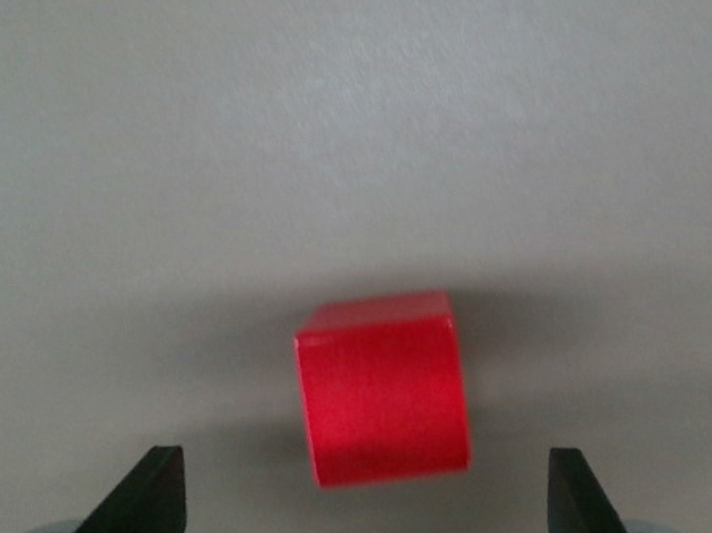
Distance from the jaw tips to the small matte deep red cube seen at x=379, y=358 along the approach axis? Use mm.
around 21 millimeters

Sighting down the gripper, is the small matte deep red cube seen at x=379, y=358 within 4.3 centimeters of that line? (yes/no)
yes

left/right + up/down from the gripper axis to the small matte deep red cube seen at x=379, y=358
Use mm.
2 millimeters to the right / 22 millimeters up

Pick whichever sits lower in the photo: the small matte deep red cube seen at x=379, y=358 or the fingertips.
the fingertips

